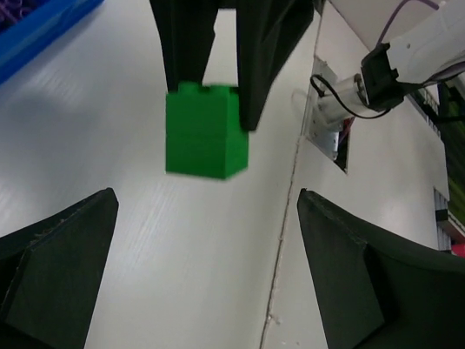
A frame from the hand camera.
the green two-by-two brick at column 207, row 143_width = 36 mm
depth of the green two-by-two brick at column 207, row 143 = 155 mm
